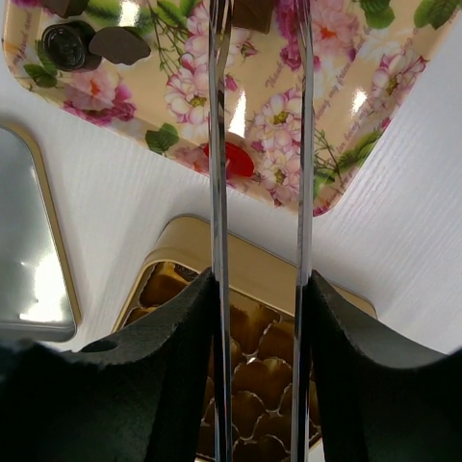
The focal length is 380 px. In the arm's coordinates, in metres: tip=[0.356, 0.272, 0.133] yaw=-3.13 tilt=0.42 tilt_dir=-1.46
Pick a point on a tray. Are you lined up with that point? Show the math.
Tray: pixel (374, 45)
Spot straight below the gripper: (271, 186)
Offset right in the image ≈ 0.057 m
Offset up in the image ≈ 0.083 m
Image right, in the arm's axes = (cos(yaw), sin(yaw)) = (cos(-3.13), sin(-3.13)) = (-1.000, -0.012)
Image up, in the arm's axes = (-sin(yaw), cos(yaw)) = (0.012, -1.000)
Move = offset right × image right + offset up × image up = 0.057 × (-1.000, -0.012) + 0.083 × (0.012, -1.000) = (-0.056, -0.084) m
New position = tip + move = (0.356, 0.272) + (-0.056, -0.084) = (0.300, 0.188) m
Length of the move = √((-0.056)² + (-0.084)²) = 0.101 m
Lined up (within 0.02 m)? 0.101 ≥ 0.02, so no
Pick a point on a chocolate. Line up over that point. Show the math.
Chocolate: pixel (119, 45)
Spot straight below the gripper: (271, 186)
Offset right in the image ≈ -0.083 m
Offset up in the image ≈ 0.083 m
Image right, in the arm's axes = (cos(yaw), sin(yaw)) = (cos(-3.13), sin(-3.13)) = (-1.000, -0.012)
Image up, in the arm's axes = (-sin(yaw), cos(yaw)) = (0.012, -1.000)
Move = offset right × image right + offset up × image up = -0.083 × (-1.000, -0.012) + 0.083 × (0.012, -1.000) = (0.084, -0.082) m
New position = tip + move = (0.356, 0.272) + (0.084, -0.082) = (0.440, 0.190) m
Length of the move = √(0.084² + (-0.082)²) = 0.117 m
Lined up already (within 0.02 m)? 0.117 ≥ 0.02, so no
